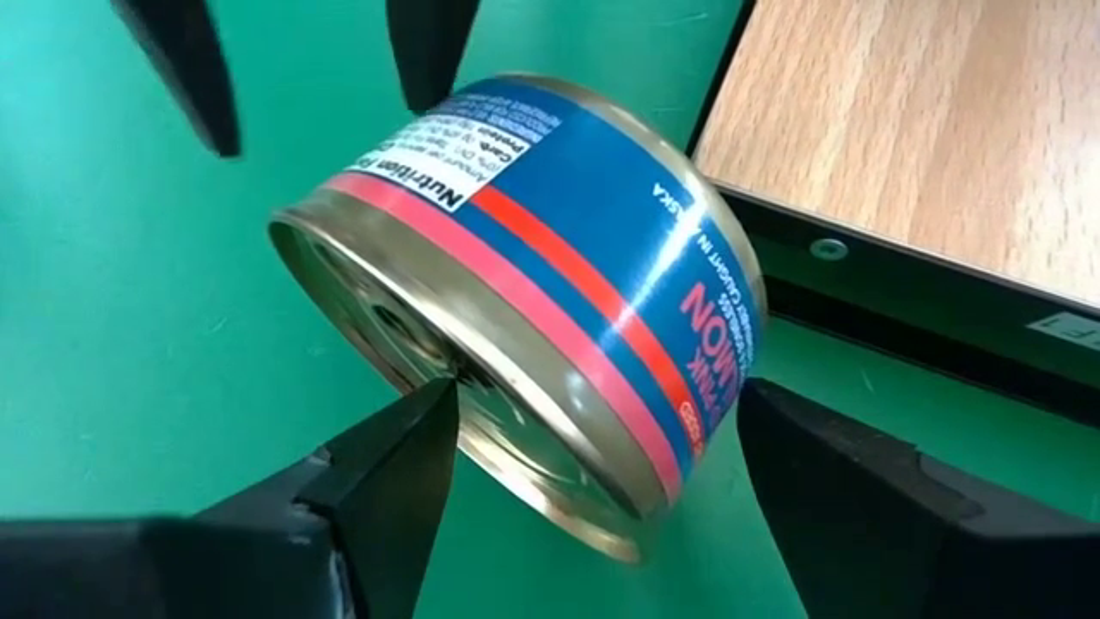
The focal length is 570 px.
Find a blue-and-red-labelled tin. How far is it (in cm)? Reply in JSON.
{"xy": [521, 257], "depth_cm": 8.0}
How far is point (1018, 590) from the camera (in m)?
0.053
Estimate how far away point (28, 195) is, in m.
0.178
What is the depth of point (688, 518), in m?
0.143
